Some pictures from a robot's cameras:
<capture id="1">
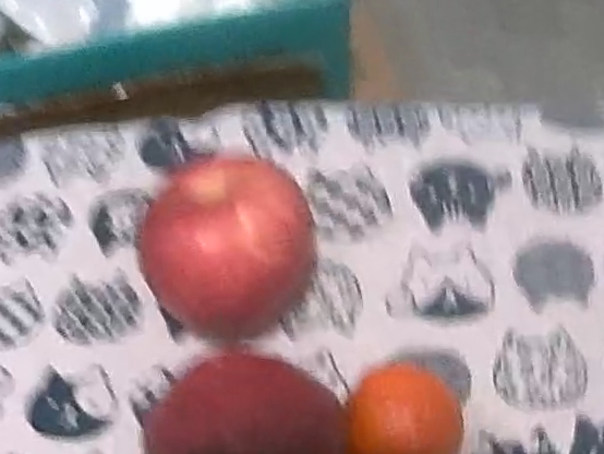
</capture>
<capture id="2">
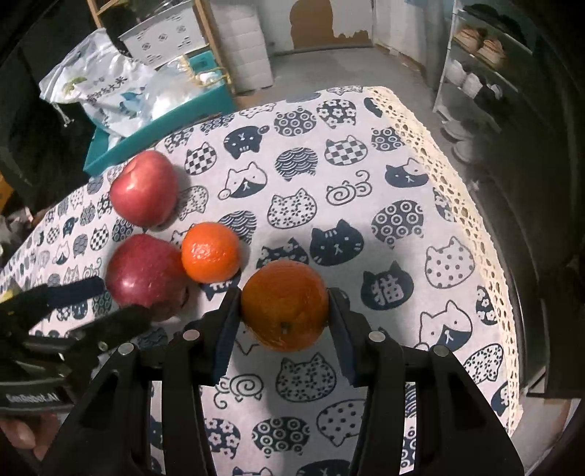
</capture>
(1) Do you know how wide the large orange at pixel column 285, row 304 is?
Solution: 4.2 cm
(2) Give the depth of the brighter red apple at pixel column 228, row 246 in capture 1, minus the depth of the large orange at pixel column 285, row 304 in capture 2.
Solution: 14.9 cm
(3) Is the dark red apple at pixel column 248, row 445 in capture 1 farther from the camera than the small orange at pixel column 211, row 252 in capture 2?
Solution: Yes
